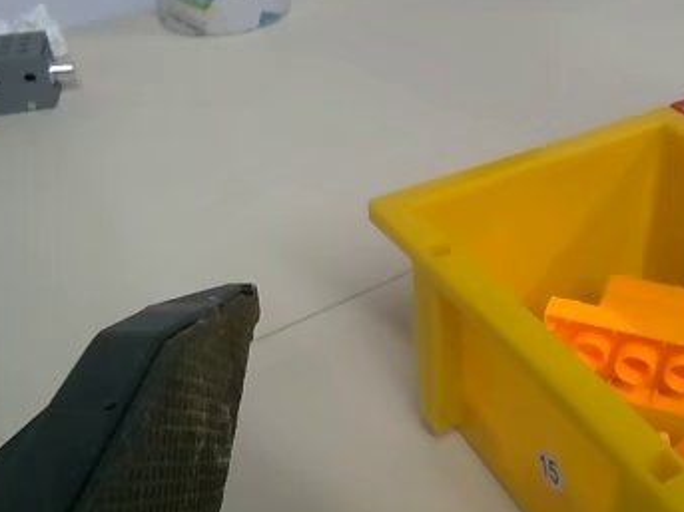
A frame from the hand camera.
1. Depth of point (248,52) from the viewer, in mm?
545
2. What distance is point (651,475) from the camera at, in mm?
143
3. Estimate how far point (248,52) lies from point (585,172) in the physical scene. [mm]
337
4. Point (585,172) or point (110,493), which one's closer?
point (110,493)
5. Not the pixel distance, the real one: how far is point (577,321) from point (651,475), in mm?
103
